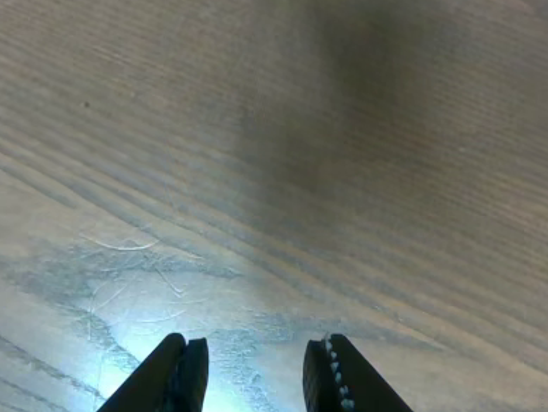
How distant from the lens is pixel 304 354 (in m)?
0.223

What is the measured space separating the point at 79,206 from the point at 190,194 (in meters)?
0.055

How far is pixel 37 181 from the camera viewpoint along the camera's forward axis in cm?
22.2

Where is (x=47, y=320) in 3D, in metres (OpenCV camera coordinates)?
(-0.110, 0.056, 0.218)

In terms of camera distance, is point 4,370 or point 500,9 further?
point 500,9

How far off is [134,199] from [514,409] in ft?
0.704

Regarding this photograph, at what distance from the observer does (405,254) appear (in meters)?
0.231

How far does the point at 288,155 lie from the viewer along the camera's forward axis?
231 millimetres

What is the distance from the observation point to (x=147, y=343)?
0.221 meters

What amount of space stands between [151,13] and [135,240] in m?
0.116

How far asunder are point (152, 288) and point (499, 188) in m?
0.182

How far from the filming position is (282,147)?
0.758 feet

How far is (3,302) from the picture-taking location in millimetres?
218

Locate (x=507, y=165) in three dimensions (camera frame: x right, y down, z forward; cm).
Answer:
(12.0, -2.1, 23.8)

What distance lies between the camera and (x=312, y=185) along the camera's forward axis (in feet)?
0.757

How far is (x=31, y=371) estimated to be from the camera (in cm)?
21.6

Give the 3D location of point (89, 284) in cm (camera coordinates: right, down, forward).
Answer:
(-9.0, 3.8, 22.1)

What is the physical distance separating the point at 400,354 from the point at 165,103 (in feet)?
0.561

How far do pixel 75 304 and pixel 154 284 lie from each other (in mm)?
39
